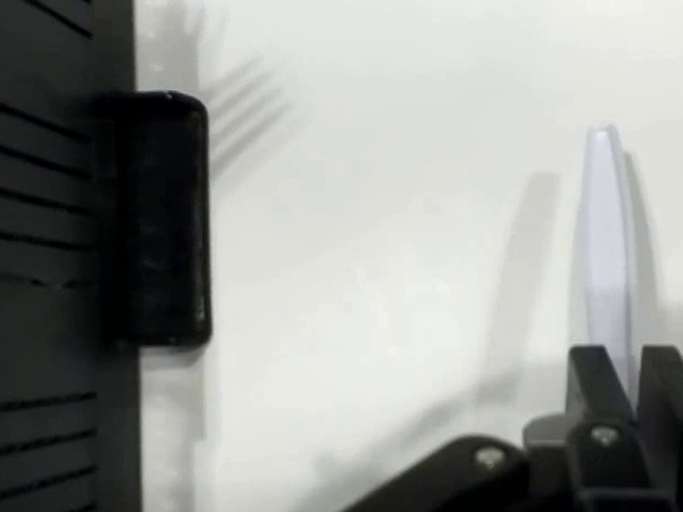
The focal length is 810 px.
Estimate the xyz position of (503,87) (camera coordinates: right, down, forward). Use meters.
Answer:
(0.048, -0.050, 0.239)

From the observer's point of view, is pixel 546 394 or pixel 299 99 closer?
pixel 546 394

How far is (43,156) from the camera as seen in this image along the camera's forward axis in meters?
0.220

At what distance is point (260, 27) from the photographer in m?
0.261

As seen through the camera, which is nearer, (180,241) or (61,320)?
(61,320)

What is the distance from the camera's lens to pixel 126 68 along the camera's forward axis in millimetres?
263

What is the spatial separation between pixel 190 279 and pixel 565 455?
153 millimetres

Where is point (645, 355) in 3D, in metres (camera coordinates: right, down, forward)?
(0.060, 0.020, 0.153)

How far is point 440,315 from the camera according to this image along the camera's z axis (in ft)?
0.787

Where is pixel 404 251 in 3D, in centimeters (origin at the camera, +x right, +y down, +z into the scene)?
(1.9, -0.1, 24.4)

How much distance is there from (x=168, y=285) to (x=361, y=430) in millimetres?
70

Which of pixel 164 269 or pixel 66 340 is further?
pixel 164 269

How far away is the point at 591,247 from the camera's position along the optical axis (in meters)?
0.201

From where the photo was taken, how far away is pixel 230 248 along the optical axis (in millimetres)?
259

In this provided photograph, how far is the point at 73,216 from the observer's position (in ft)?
0.757

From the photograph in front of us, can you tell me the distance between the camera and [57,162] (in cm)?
22.5

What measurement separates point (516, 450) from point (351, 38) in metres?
0.166

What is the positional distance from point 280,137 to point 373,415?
89mm

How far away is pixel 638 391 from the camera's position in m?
0.161

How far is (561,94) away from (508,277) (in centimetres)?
5.5

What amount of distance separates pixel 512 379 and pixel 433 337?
0.087 ft
